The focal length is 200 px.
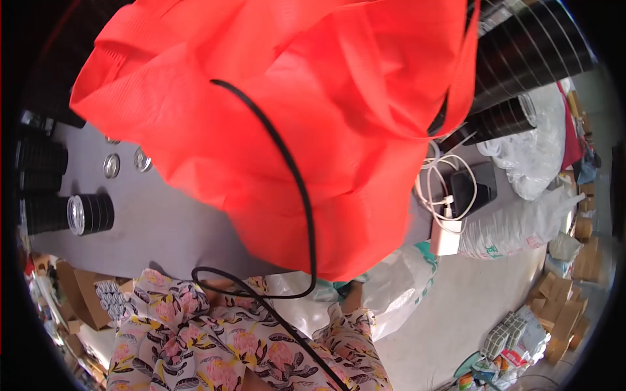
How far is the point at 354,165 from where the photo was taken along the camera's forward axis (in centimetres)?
19.2

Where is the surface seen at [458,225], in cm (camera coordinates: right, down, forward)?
(21.9, 5.3, 25.8)

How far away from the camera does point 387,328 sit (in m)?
0.449

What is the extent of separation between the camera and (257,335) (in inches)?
8.32

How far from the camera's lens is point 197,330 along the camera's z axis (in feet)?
0.571

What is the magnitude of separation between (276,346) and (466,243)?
1.032 m

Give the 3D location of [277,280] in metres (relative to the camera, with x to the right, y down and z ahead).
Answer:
(-0.113, 0.237, 0.488)

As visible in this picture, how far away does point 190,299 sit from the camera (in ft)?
0.709

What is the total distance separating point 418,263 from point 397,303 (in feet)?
0.523

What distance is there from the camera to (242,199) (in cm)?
13.0

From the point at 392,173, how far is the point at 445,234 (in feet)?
0.567

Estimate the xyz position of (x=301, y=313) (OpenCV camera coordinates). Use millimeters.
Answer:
(-50, 341, 484)

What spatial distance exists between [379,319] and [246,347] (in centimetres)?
36.0

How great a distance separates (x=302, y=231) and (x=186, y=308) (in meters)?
0.230

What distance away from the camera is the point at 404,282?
41.6 cm

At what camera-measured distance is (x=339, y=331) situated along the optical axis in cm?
32.4

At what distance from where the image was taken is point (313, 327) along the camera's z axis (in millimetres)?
474
